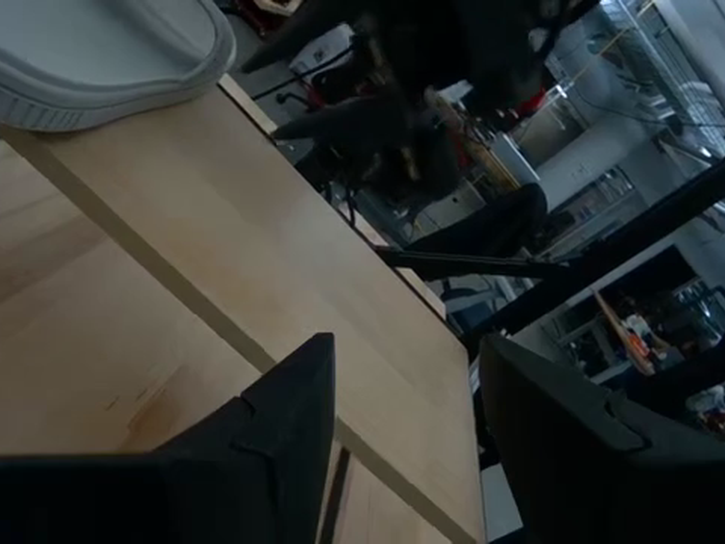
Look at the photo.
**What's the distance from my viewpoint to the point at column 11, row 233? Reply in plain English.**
The point at column 11, row 233 lies at roughly 0.330 metres from the camera.

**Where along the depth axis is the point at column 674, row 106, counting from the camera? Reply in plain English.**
Along the camera's viewing axis, the point at column 674, row 106 is 3.783 metres out.

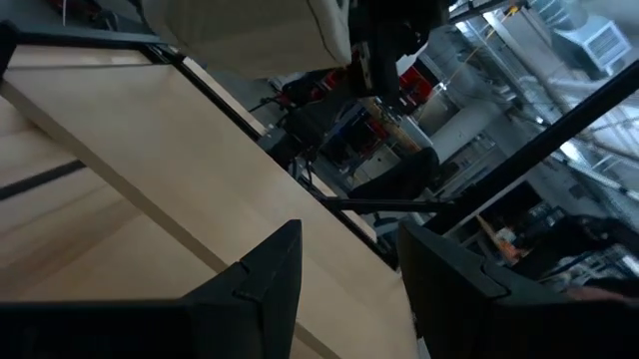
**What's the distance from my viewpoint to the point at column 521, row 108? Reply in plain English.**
The point at column 521, row 108 lies at roughly 3.940 metres from the camera.

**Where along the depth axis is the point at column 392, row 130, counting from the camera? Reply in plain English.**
Along the camera's viewing axis, the point at column 392, row 130 is 2.378 metres out.

